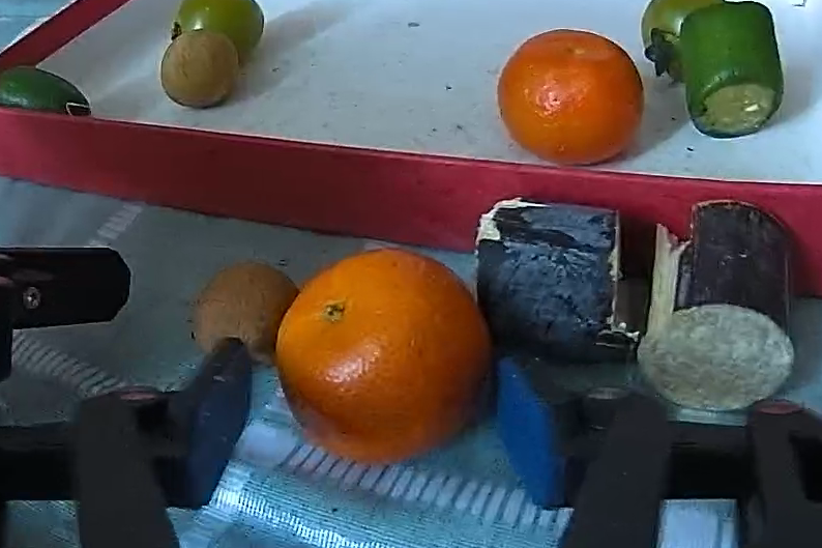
<question>The brown round fruit near <202, 62> wider than 0.04 m?</question>
<answer>No.</answer>
<question>Does the brown round fruit near <202, 62> have to move left or right to be centred horizontally in the picture?</question>
<answer>Right.</answer>
<question>camera fixed. does the green fruit near <231, 11> move left or right to get centred horizontally?</question>
<answer>Right.</answer>
